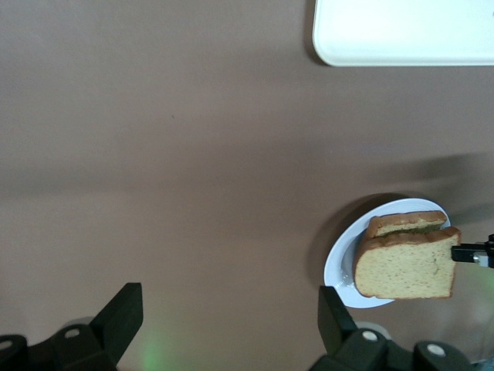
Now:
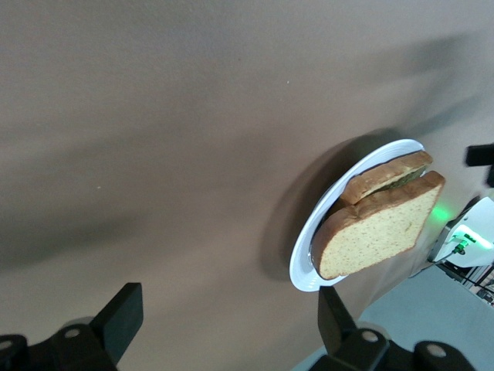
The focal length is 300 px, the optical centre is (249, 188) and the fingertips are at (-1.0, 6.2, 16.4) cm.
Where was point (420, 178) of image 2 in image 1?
[439, 230]
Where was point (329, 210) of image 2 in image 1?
[358, 239]
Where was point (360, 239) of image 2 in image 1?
[387, 265]
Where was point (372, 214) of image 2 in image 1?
[394, 245]
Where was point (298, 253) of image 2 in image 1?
[333, 263]
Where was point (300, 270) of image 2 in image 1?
[335, 278]
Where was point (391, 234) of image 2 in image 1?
[418, 271]
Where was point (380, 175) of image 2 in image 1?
[395, 219]
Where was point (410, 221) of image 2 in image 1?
[436, 265]
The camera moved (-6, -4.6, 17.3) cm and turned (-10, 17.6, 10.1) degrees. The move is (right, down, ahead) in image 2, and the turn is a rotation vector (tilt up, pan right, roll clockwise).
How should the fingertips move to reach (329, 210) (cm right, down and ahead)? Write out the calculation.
Same point in image 1: (358, 239)
Lens distortion: small
With the camera's turn undone = (358, 239) rotated by (10, -17.6, -10.1) degrees = (263, 174)
Disparity in x = 263 - 329 = -66 px
Pixels from centre = 263 - 249 = 14 px
Depth = (focal length * move right - pixels from centre * move ahead) / disparity = (300 * (-6) - 14 * 17.3) / (-66) = (-1800 - 242.2) / (-66) = -2042.2 / (-66) = 30.9 cm
Right of the camera = (x - centre x) * depth / focal length = (329 - 249) * 30.9 / 300 = 8.2 cm
Down from the camera = (y - centre y) * depth / focal length = (210 - 188) * 30.9 / 300 = 2.3 cm
Offset = (right, down, depth) - fingertips = (8.2, 2.3, 30.9) - (-1.0, 6.2, 16.4) = (9.2, -3.9, 14.5) cm
Between the fingers? no
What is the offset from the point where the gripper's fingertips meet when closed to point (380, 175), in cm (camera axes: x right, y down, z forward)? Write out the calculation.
Same point in image 1: (395, 219)
Lens distortion: small
With the camera's turn undone = (395, 219) rotated by (10, -17.6, -10.1) degrees = (292, 150)
Disparity in x = 292 - 380 = -88 px
Pixels from centre = 292 - 249 = 43 px
Depth = (focal length * move right - pixels from centre * move ahead) / disparity = (300 * (-6) - 43 * 17.3) / (-88) = (-1800 - 743.9) / (-88) = -2543.9 / (-88) = 28.9 cm
Right of the camera = (x - centre x) * depth / focal length = (380 - 249) * 28.9 / 300 = 12.6 cm
Down from the camera = (y - centre y) * depth / focal length = (175 - 188) * 28.9 / 300 = -1.3 cm
Offset = (right, down, depth) - fingertips = (12.6, -1.3, 28.9) - (-1.0, 6.2, 16.4) = (13.6, -7.5, 12.5) cm
Between the fingers? no
